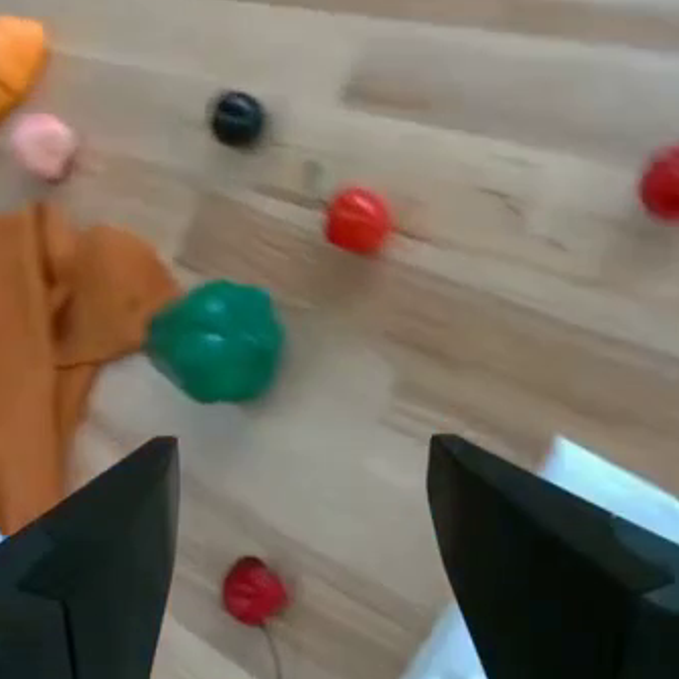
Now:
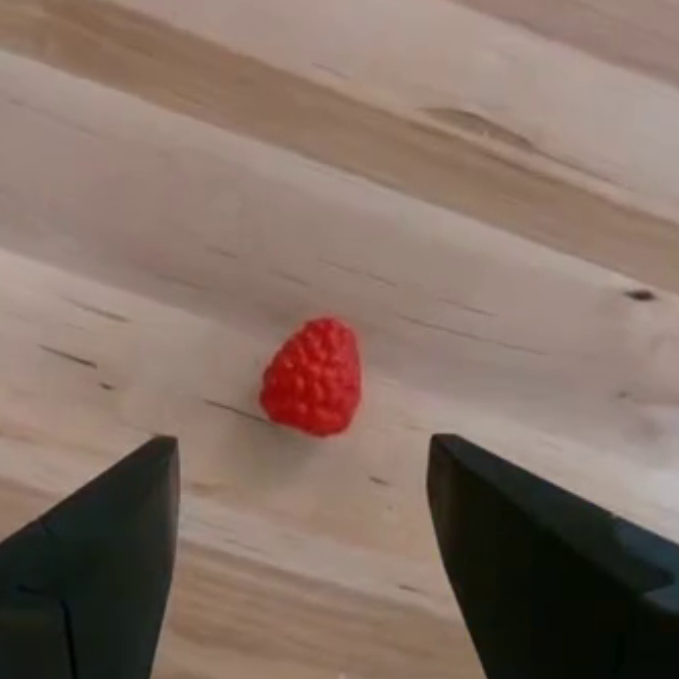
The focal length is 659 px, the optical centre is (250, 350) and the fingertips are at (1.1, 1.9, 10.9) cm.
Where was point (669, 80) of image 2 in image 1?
out of view
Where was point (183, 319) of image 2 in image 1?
[574, 162]
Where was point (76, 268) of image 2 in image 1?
[501, 136]
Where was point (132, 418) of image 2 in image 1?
[533, 231]
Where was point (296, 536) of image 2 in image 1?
[666, 319]
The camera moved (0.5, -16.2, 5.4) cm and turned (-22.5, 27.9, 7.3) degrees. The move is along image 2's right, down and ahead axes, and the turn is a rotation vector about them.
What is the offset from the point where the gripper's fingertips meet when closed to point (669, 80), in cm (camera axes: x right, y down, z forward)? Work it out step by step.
In image 1: out of view, so can't triangulate
Depth ≈ 15.9 cm
Right of the camera ≈ 10.3 cm
Down from the camera ≈ -6.6 cm
Offset = (right, down, depth) − fingertips = (10.3, -6.6, 15.9) − (1.1, 1.9, 10.9) = (9.2, -8.5, 5.0) cm
Is that point where the fingertips would close? no
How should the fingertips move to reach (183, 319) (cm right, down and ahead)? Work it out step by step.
In image 1: (574, 162)
Lens distortion: small
Without the rotation = (574, 162) rotated by (22.5, -27.9, -7.3) degrees = (210, -159)
Shift in y = -159 − 319 = -478 px
Pixels from centre = -159 − 350 = -509 px
Depth = (focal length × move down − pixels from centre × move ahead) / shift = (659 × (-16.2) − (-509) × 5.4) / (-478) = (-10675.8 − (-2748.6)) / (-478) = -7927.2 / (-478) = 16.6 cm
Right of the camera = (x − centre x) × depth / focal length = (183 − 250) × 16.6 / 659 = -1.7 cm
Down from the camera = (y − centre y) × depth / focal length = (319 − 350) × 16.6 / 659 = -0.8 cm
Offset = (right, down, depth) − fingertips = (-1.7, -0.8, 16.6) − (1.1, 1.9, 10.9) = (-2.8, -2.7, 5.7) cm
Is that point where the fingertips would close? no
